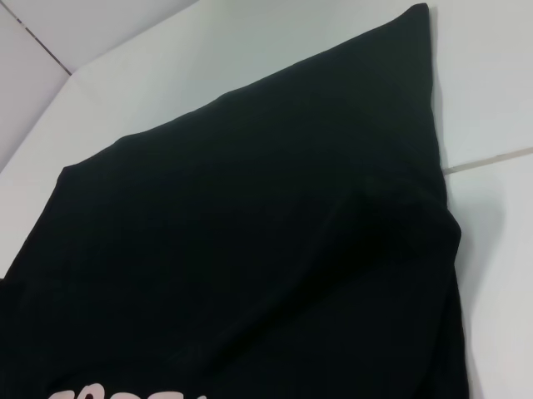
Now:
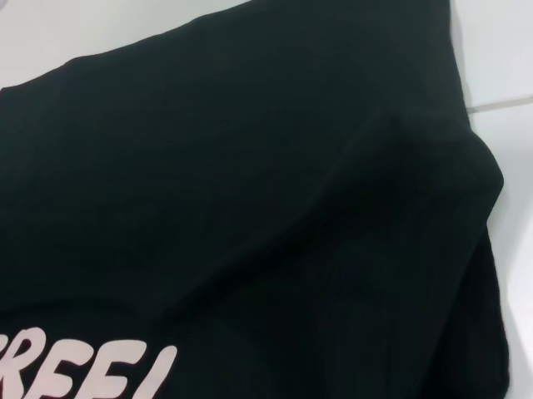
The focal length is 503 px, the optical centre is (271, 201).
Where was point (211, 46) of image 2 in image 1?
[235, 121]
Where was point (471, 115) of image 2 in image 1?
[447, 175]
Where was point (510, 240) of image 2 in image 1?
[474, 289]
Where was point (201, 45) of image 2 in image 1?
[226, 120]
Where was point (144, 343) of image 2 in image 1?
[181, 394]
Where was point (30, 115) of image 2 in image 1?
[88, 191]
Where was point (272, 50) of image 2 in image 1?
[284, 122]
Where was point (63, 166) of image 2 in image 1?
[115, 236]
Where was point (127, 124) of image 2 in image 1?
[166, 195]
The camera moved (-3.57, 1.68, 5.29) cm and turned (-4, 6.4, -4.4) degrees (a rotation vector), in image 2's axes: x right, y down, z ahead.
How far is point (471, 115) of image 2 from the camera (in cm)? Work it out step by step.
Match in image 1: (447, 175)
Lens distortion: small
Corrected for the turn = (447, 175) rotated by (4, -6.4, 4.4) degrees = (390, 152)
Shift in x = 390 - 471 = -81 px
Pixels from centre = 390 - 271 = 119 px
Depth = (focal length * move right - pixels from centre * move ahead) / shift = (503 * (-3.57) - 119 * 5.29) / (-81) = (-1795.71 - 629.51) / (-81) = -2425.22 / (-81) = 29.9 cm
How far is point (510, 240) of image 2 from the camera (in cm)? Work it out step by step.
Match in image 1: (474, 289)
Lens distortion: small
Corrected for the turn = (474, 289) rotated by (4, -6.4, 4.4) degrees = (404, 263)
Shift in x = 404 - 510 = -106 px
Pixels from centre = 404 - 271 = 133 px
Depth = (focal length * move right - pixels from centre * move ahead) / shift = (503 * (-3.57) - 133 * 5.29) / (-106) = (-1795.71 - 703.57) / (-106) = -2499.28 / (-106) = 23.6 cm
